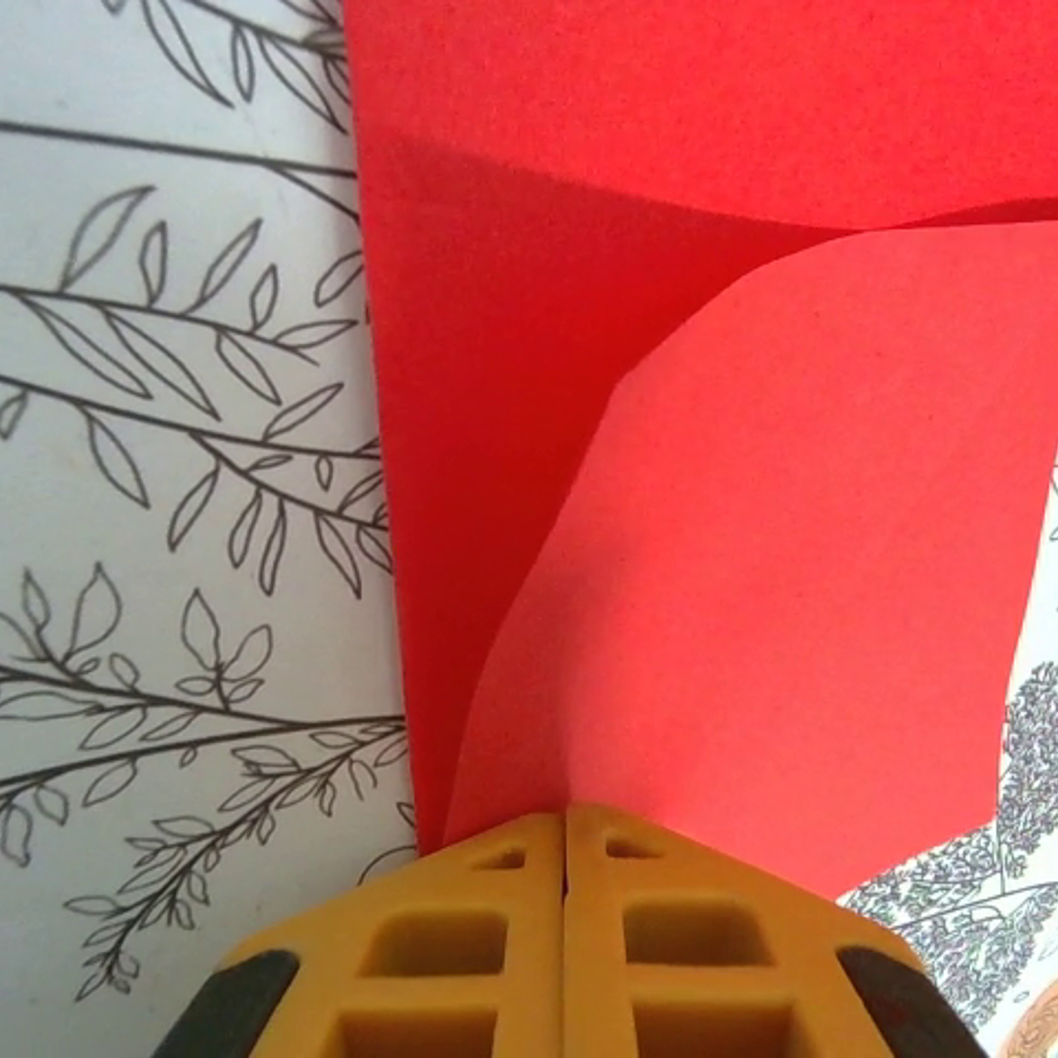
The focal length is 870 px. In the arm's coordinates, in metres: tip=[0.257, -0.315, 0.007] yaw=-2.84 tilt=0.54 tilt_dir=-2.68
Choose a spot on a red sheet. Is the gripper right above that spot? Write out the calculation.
Red sheet: pixel (583, 166)
Spot straight below the gripper: (558, 846)
Gap right in the picture ~ 0.002 m
Gap up in the picture ~ 0.068 m
Picture right, in the arm's axes = (cos(yaw), sin(yaw)) = (cos(-2.84), sin(-2.84)) = (-0.955, -0.297)
Picture up, in the arm's axes = (-sin(yaw), cos(yaw)) = (0.297, -0.955)
Move = gap right * picture right + gap up * picture up = 0.002 * (-0.955, -0.297) + 0.068 * (0.297, -0.955) = (0.018, -0.066) m
Goal = tip + move = (0.257, -0.315) + (0.018, -0.066) = (0.275, -0.381) m
Length of the move = sqrt(0.018**2 + (-0.066)**2) = 0.068 m
Lined up (within 0.02 m)? 0.068 >= 0.02, so no
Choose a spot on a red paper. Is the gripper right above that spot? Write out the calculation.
Red paper: pixel (754, 649)
Spot straight below the gripper: (558, 846)
Gap right in the picture ~ 0.026 m
Gap up in the picture ~ 0.017 m
Picture right, in the arm's axes = (cos(yaw), sin(yaw)) = (cos(-2.84), sin(-2.84)) = (-0.955, -0.297)
Picture up, in the arm's axes = (-sin(yaw), cos(yaw)) = (0.297, -0.955)
Move = gap right * picture right + gap up * picture up = 0.026 * (-0.955, -0.297) + 0.017 * (0.297, -0.955) = (-0.020, -0.024) m
Goal = tip + move = (0.257, -0.315) + (-0.020, -0.024) = (0.237, -0.339) m
Length of the move = sqrt((-0.020)**2 + (-0.024)**2) = 0.031 m
Lined up (within 0.02 m)? 0.031 >= 0.02, so no
